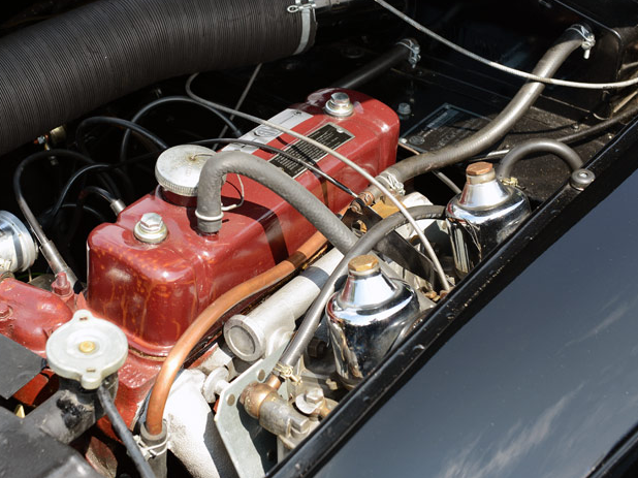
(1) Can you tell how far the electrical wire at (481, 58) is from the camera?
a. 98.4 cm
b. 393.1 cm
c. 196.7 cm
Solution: c
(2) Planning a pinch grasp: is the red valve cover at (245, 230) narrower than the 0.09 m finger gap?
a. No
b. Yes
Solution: a
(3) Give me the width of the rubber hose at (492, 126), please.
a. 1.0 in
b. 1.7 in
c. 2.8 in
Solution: a
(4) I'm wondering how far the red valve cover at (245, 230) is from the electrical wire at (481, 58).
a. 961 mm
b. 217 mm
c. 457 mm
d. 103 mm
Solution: c
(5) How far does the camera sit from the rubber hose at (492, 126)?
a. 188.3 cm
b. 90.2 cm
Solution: a
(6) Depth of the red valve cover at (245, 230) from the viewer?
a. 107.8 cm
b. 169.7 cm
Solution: b
